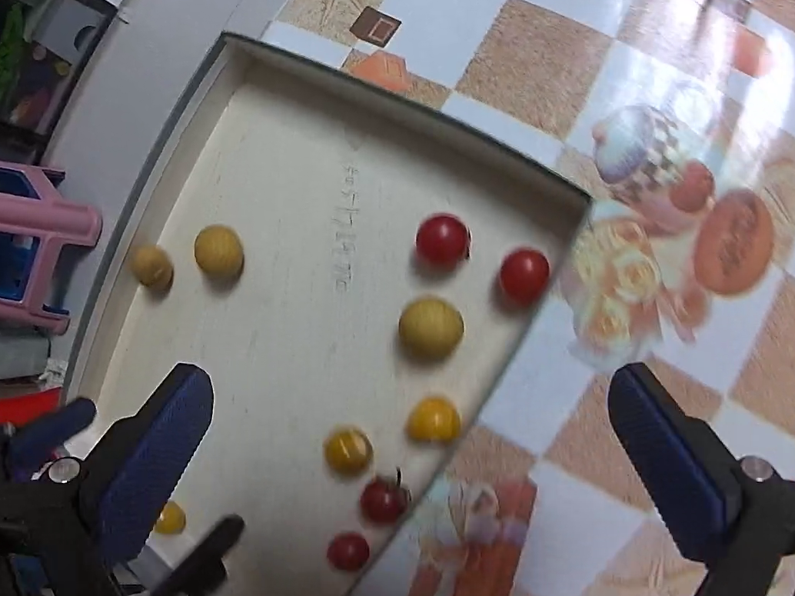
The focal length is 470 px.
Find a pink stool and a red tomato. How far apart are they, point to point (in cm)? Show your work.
Pink stool: pixel (4, 217), depth ≈ 80.0 cm
Red tomato: pixel (525, 268), depth ≈ 18.9 cm
Gap in the image plane ≈ 98.9 cm
Depth gap = 80.0 - 18.9 = 61.1 cm
Total distance = √(gap in the image plane² + depth gap²) = √(98.9² + 61.1²) = 116.3 cm
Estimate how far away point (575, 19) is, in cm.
22.0
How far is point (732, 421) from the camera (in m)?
0.169
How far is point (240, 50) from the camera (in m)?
0.240
